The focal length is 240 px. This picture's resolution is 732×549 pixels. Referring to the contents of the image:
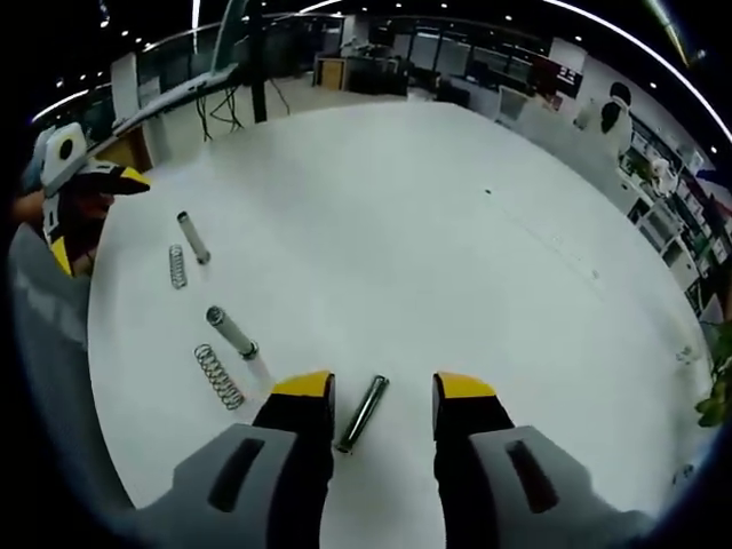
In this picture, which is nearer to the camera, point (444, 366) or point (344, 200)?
point (444, 366)

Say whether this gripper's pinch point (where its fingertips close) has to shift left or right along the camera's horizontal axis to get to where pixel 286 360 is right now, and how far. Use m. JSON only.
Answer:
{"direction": "left", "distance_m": 0.067}

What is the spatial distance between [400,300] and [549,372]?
156mm

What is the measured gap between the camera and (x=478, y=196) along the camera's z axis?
325 mm

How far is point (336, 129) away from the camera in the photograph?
0.435 m

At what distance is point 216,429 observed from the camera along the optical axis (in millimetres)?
112

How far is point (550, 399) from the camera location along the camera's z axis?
14.6 cm

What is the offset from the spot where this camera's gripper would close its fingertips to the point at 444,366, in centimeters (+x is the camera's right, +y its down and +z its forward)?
(4.7, 1.0, 3.9)

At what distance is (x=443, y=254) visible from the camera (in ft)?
0.779

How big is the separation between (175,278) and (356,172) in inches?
10.50

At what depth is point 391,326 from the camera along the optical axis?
182 mm

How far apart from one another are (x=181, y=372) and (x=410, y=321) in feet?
0.626

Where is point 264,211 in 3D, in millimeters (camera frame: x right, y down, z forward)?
(-128, -68, 253)

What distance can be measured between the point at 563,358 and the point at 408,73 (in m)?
5.443

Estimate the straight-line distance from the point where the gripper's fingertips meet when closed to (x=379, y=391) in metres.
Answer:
0.024

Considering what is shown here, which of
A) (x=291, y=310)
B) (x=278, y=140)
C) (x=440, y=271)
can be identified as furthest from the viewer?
(x=278, y=140)

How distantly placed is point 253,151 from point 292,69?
244.63 inches

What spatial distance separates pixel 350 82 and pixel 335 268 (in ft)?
18.302

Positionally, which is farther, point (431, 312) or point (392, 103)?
point (392, 103)

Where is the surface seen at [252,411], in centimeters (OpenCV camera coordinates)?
(-8.3, 9.5, 12.8)

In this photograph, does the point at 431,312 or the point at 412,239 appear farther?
the point at 412,239

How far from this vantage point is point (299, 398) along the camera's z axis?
84mm

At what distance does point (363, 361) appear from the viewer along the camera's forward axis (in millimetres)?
162

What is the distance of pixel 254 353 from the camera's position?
0.154m

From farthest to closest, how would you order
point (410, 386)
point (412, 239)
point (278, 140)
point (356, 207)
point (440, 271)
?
point (278, 140), point (356, 207), point (412, 239), point (440, 271), point (410, 386)

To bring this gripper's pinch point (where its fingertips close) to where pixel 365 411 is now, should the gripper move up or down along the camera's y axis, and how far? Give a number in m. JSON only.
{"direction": "down", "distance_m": 0.027}

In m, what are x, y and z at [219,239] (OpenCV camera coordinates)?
(-0.168, -0.033, 0.219)
